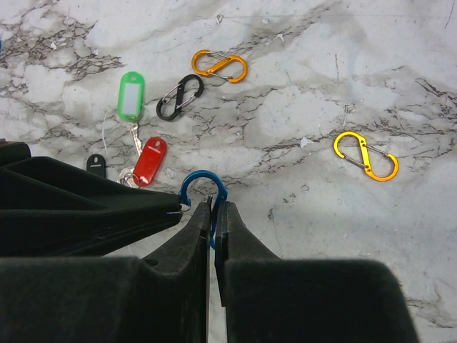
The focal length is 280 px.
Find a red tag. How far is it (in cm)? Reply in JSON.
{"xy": [151, 157], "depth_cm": 26.1}
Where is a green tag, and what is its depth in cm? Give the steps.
Pixel: (129, 103)
Edges: (127, 121), (134, 71)
Apparent size = sqrt((134 - 127)**2 + (121 - 71)**2) = 50 px
Physical size ~ 4.9 cm
Depth = focal length * physical size / apparent size = 280 * 4.9 / 50 = 27.4 cm
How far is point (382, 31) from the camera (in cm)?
21.5
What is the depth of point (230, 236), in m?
0.095
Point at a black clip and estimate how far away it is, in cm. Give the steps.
Pixel: (180, 93)
Edges: (158, 116), (200, 78)
Apparent size = sqrt((200 - 158)**2 + (116 - 78)**2) = 57 px
Physical size ~ 5.2 cm
Depth = focal length * physical size / apparent size = 280 * 5.2 / 57 = 25.5 cm
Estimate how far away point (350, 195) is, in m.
0.221
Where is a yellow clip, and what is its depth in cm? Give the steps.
Pixel: (365, 166)
Edges: (336, 138), (395, 174)
Apparent size = sqrt((395 - 336)**2 + (174 - 138)**2) = 69 px
Physical size ~ 5.1 cm
Depth = focal length * physical size / apparent size = 280 * 5.1 / 69 = 20.7 cm
